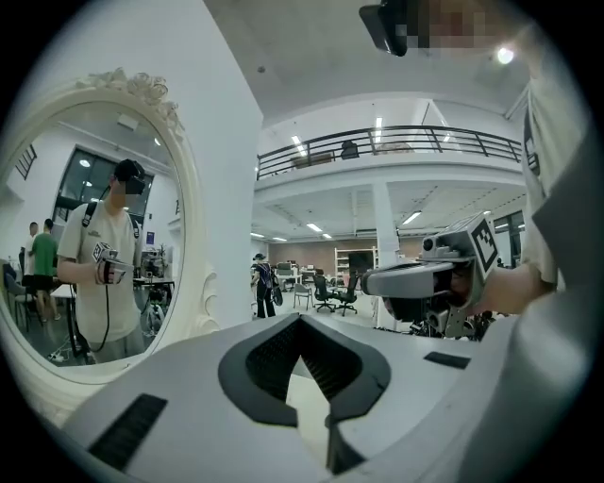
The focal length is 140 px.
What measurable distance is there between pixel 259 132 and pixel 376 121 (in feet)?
14.367

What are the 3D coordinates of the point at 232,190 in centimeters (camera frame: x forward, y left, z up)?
(46.6, 24.8, 18.2)

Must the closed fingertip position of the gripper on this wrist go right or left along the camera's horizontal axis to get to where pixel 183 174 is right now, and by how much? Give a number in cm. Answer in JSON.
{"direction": "left", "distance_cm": 29.8}

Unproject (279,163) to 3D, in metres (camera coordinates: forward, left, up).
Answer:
(2.959, 0.492, 1.738)

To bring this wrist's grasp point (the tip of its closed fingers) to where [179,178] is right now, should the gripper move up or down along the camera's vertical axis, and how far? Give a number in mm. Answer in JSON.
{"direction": "up", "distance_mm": 208}

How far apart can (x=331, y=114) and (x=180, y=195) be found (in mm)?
4577

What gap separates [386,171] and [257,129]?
2294 mm

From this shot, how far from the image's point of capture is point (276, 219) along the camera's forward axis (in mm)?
3980

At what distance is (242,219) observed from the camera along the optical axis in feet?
1.726

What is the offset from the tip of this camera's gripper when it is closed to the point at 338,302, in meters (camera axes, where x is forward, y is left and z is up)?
(3.686, -1.035, -1.709)

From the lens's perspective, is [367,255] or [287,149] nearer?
[287,149]

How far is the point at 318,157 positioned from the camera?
2.700 meters

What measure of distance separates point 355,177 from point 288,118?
2.624 metres

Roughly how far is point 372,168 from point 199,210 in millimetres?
2627

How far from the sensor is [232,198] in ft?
1.533

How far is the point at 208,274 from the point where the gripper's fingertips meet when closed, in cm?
33.4

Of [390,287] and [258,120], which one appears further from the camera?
[258,120]

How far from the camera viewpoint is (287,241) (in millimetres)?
5163

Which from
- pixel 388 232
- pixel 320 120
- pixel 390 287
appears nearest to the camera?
pixel 390 287

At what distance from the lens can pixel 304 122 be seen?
3369mm

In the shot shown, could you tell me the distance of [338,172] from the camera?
91.32 inches

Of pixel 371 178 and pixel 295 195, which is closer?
pixel 371 178

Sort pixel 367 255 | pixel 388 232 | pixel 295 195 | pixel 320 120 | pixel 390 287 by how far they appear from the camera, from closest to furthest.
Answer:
pixel 390 287 → pixel 388 232 → pixel 295 195 → pixel 320 120 → pixel 367 255

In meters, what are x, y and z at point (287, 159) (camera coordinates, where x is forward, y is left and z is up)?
(2.973, 0.324, 1.840)

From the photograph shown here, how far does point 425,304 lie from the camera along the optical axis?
0.460ft

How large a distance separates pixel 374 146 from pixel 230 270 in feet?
10.331

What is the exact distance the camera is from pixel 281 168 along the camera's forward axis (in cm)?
295.9
